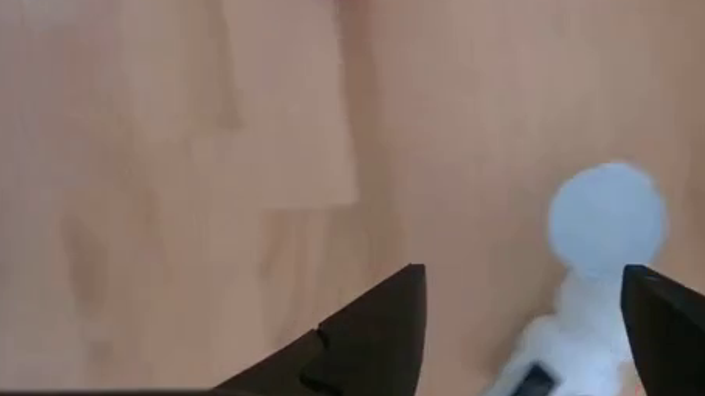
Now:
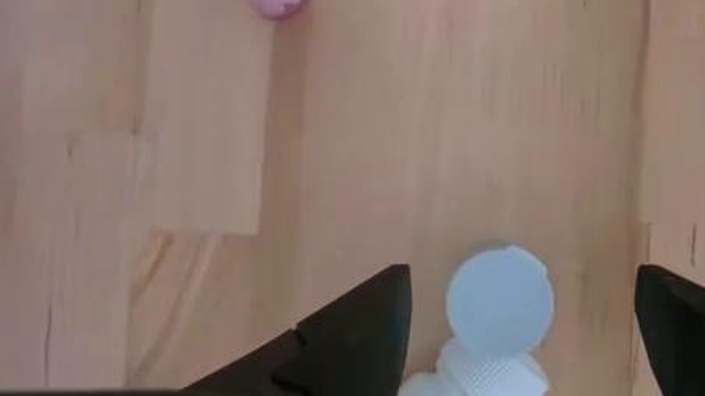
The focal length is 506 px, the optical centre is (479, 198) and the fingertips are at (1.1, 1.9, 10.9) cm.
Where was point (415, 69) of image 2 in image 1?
[478, 7]
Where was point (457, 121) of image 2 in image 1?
[531, 52]
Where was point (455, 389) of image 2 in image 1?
[582, 325]
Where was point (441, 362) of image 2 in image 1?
[561, 301]
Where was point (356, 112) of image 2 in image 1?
[428, 64]
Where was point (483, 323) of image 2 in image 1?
[595, 246]
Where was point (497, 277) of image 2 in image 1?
[599, 195]
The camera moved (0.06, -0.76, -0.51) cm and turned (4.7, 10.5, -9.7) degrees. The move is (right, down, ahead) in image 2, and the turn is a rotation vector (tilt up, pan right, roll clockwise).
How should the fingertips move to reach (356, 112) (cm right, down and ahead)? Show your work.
In image 1: (428, 64)
Lens distortion: small
With the camera's turn undone = (428, 64) rotated by (-4.7, -10.5, 9.7) degrees = (354, 89)
Parallax in y = 89 - 112 = -23 px
Pixels from centre = 89 - 198 = -109 px
Depth = (focal length × move down - pixels from centre × move ahead) / parallax = (506 × (-0.76) - (-109) × (-0.51)) / (-23) = (-384.56 - 55.59) / (-23) = -440.15 / (-23) = 19.1 cm
Right of the camera = (x - centre x) × depth / focal length = (356 - 479) × 19.1 / 506 = -4.6 cm
Down from the camera = (y - centre y) × depth / focal length = (112 - 198) × 19.1 / 506 = -3.2 cm
Offset = (right, down, depth) - fingertips = (-4.6, -3.2, 19.1) - (1.1, 1.9, 10.9) = (-5.7, -5.1, 8.2) cm
Between the fingers? no
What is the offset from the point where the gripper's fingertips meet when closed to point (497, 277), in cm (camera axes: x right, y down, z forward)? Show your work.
In image 1: (599, 195)
Lens distortion: small
With the camera's turn undone = (599, 195) rotated by (-4.7, -10.5, 9.7) degrees = (500, 248)
Parallax in y = 248 - 277 = -29 px
Pixels from centre = 248 - 198 = 50 px
Depth = (focal length × move down - pixels from centre × move ahead) / parallax = (506 × (-0.76) - 50 × (-0.51)) / (-29) = (-384.56 - (-25.5)) / (-29) = -359.06 / (-29) = 12.4 cm
Right of the camera = (x - centre x) × depth / focal length = (497 - 479) × 12.4 / 506 = 0.4 cm
Down from the camera = (y - centre y) × depth / focal length = (277 - 198) × 12.4 / 506 = 1.9 cm
Offset = (right, down, depth) - fingertips = (0.4, 1.9, 12.4) - (1.1, 1.9, 10.9) = (-0.7, 0.0, 1.5) cm
Between the fingers? maybe
